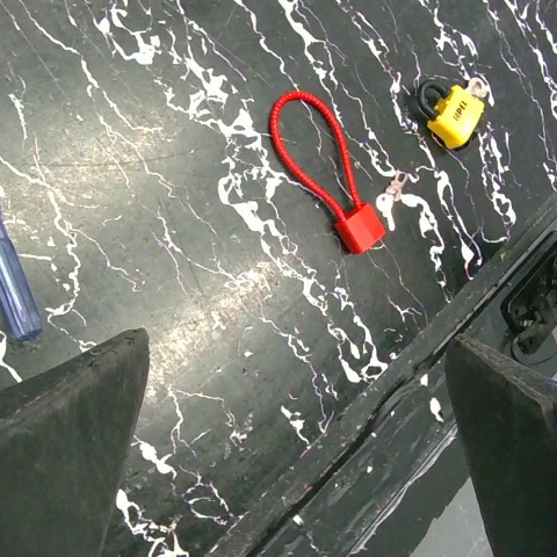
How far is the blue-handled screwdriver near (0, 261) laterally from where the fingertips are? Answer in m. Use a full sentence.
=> Lining my fingers up with the blue-handled screwdriver near (0, 261) takes a sideways move of 0.173m to the left.
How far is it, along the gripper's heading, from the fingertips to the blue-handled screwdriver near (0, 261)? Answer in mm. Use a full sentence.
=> The forward offset of the blue-handled screwdriver near (0, 261) from the gripper's fingertips along the tool axis is 113mm.
